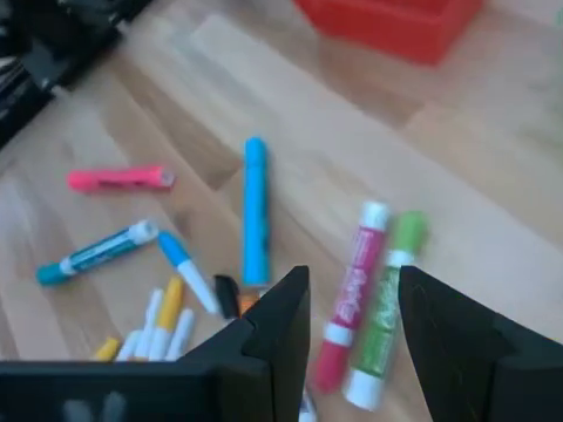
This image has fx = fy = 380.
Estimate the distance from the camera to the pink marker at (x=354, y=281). 234 mm
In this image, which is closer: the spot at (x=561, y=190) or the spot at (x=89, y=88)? the spot at (x=561, y=190)
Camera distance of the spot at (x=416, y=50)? 282 mm
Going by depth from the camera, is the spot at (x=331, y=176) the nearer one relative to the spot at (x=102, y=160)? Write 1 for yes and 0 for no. 1
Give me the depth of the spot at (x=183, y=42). 424 mm
